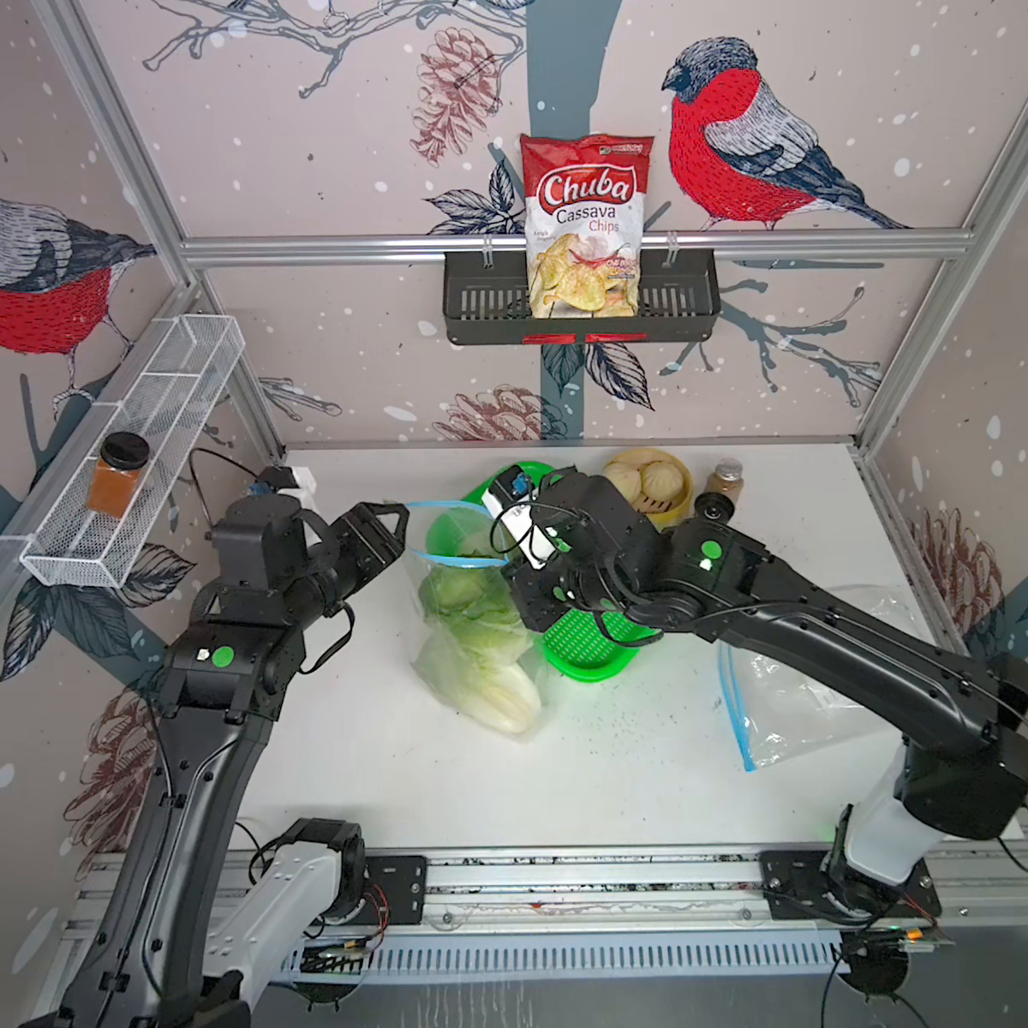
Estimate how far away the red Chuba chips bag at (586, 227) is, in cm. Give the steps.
True size ~ 24.6 cm
Endpoints: (586, 135), (586, 319)
Apparent size = 319 - 135 = 184 px
Focal length ~ 620 px
Depth = focal length * true size / apparent size = 620 * 24.6 / 184 = 82.9 cm
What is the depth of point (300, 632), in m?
0.500
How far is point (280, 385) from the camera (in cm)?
117.9
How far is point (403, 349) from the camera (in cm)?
113.4
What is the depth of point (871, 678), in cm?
43.1
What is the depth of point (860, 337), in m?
1.122
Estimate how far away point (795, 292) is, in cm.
106.8
